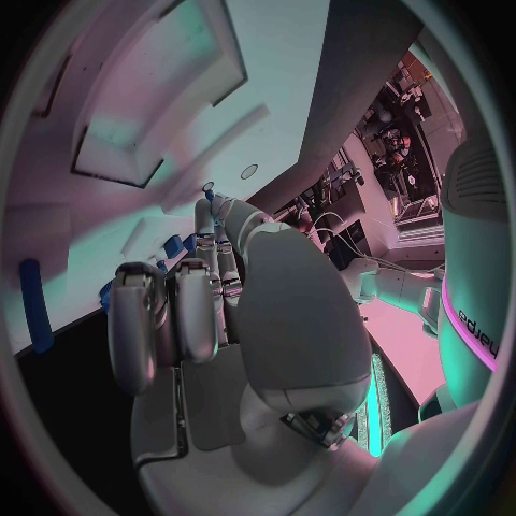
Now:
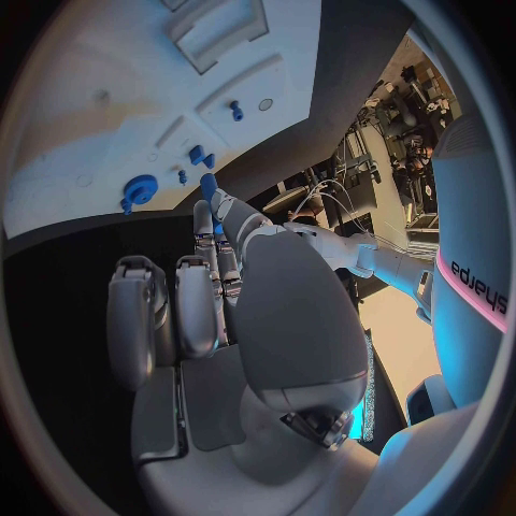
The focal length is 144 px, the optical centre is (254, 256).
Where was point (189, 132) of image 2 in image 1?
[159, 229]
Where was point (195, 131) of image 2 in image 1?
[165, 226]
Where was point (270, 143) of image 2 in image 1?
[256, 196]
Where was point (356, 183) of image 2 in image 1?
[342, 193]
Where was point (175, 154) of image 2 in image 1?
[149, 250]
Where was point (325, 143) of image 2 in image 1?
[312, 174]
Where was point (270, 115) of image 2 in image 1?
[254, 177]
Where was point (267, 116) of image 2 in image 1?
[251, 179]
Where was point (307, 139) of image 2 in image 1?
[296, 177]
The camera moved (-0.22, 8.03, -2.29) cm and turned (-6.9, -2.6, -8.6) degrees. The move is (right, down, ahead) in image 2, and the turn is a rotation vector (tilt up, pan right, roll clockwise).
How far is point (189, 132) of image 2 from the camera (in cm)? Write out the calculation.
Match in image 1: (159, 229)
Lens distortion: too large to triangulate
Estimated depth ≈ 15.6 cm
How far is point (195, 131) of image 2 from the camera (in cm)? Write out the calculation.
Match in image 1: (165, 226)
Lens distortion: too large to triangulate
Estimated depth ≈ 16.0 cm
